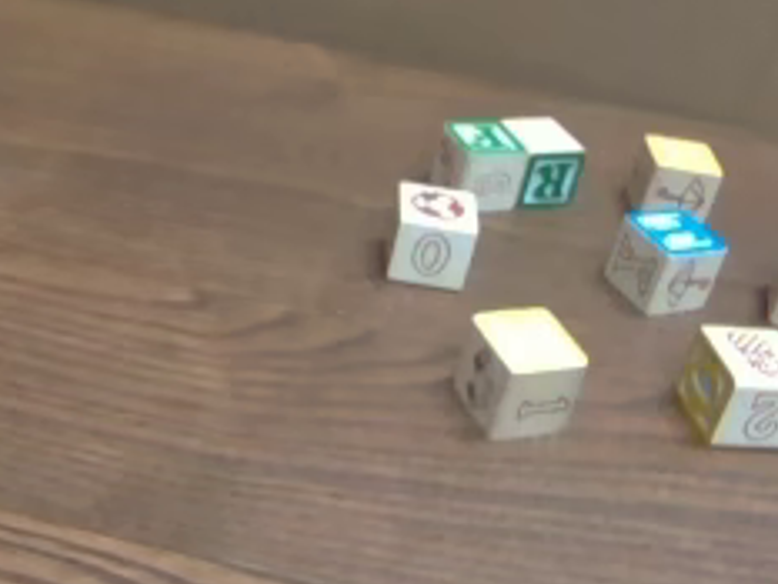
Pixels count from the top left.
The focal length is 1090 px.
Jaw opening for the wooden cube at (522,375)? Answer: 4.2 cm.
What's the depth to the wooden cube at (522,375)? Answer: 34.5 cm.
